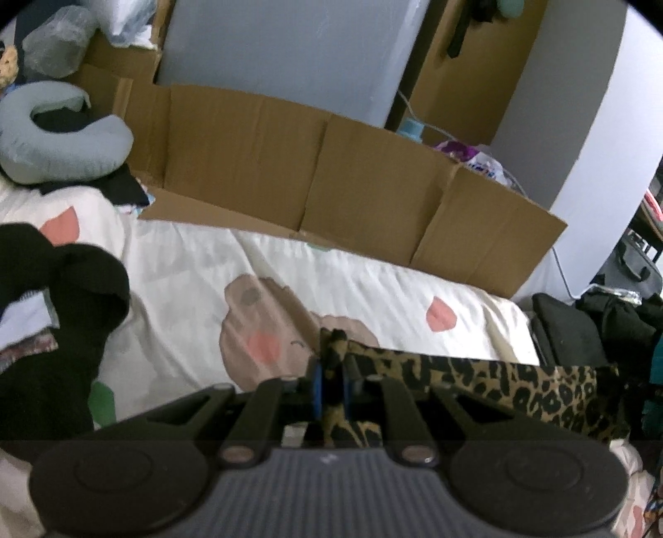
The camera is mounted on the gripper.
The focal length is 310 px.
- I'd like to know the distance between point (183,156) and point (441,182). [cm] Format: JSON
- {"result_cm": 45.4}
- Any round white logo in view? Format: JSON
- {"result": false}
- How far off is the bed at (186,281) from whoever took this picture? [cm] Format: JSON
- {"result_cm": 34.7}
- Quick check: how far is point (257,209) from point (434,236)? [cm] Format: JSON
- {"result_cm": 31.7}
